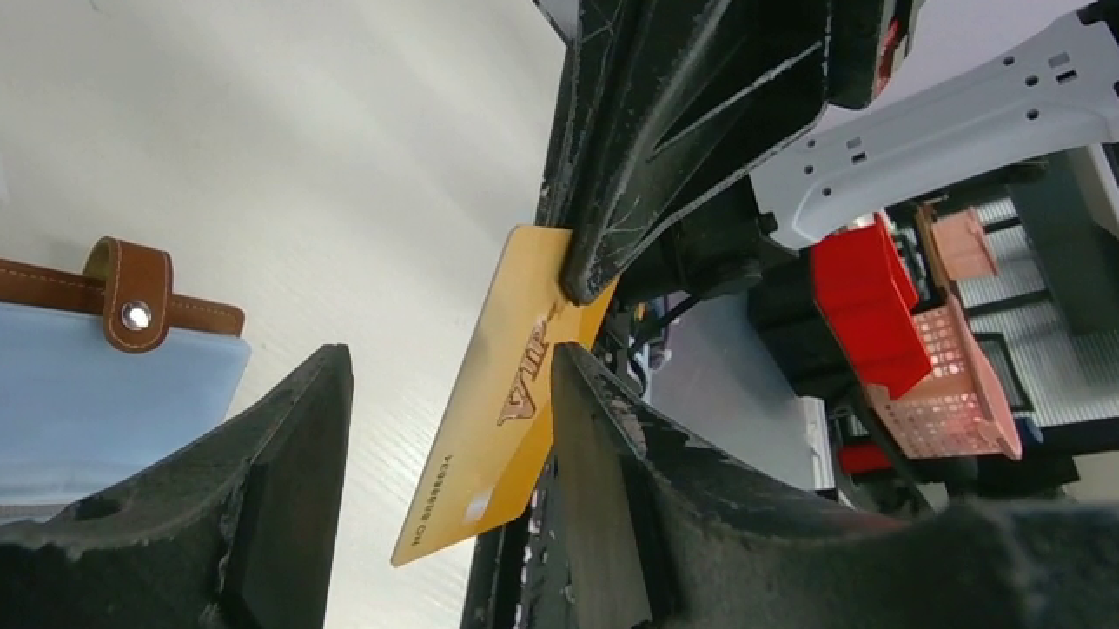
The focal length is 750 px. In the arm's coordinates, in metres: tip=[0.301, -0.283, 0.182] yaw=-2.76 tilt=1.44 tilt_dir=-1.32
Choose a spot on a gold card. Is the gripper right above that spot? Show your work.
Gold card: at (494, 435)
Spot straight below the gripper: (74, 483)
Gap right in the picture ≈ 0.034 m
Gap up in the picture ≈ -0.007 m (measured in the arm's xy plane; from this camera angle, the point appears above the landing spot)
Picture right, in the arm's axes = (cos(yaw), sin(yaw)) = (cos(-2.76), sin(-2.76)) = (-0.928, -0.372)
Picture up, in the arm's axes = (-sin(yaw), cos(yaw)) = (0.372, -0.928)
Move = gap right × picture right + gap up × picture up = 0.034 × (-0.928, -0.372) + (-0.007) × (0.372, -0.928) = (-0.034, -0.006) m
Goal = tip + move = (0.301, -0.283) + (-0.034, -0.006) = (0.267, -0.289) m
Length of the move = √((-0.034)² + (-0.006)²) = 0.035 m
Lined up (within 0.02 m)? 0.035 ≥ 0.02, so no
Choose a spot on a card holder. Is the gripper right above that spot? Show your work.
Card holder: at (117, 292)
Spot straight below the gripper: (74, 483)
Gap right in the picture ≈ -0.020 m (measured in the arm's xy plane; from this camera angle, the point appears right of the landing spot)
Gap up in the picture ≈ 0.047 m
Picture right, in the arm's axes = (cos(yaw), sin(yaw)) = (cos(-2.76), sin(-2.76)) = (-0.928, -0.372)
Picture up, in the arm's axes = (-sin(yaw), cos(yaw)) = (0.372, -0.928)
Move = gap right × picture right + gap up × picture up = -0.020 × (-0.928, -0.372) + 0.047 × (0.372, -0.928) = (0.036, -0.036) m
Goal = tip + move = (0.301, -0.283) + (0.036, -0.036) = (0.337, -0.319) m
Length of the move = √(0.036² + (-0.036)²) = 0.051 m
Lined up (within 0.02 m)? 0.051 ≥ 0.02, so no
